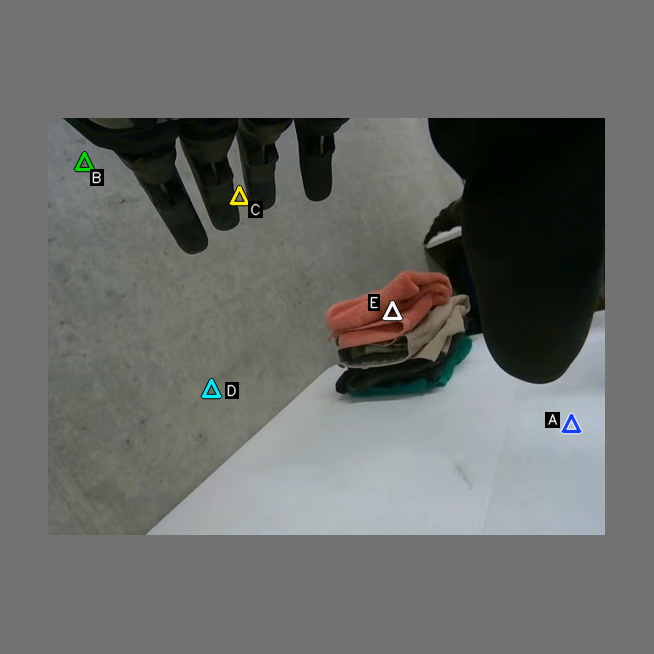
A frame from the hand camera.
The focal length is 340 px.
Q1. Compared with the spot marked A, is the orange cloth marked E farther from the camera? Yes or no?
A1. Yes

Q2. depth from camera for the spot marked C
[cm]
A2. About 89.1 centimeters

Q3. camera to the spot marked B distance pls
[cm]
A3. About 63.4 centimeters

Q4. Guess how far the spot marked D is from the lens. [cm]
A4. About 73.0 centimeters

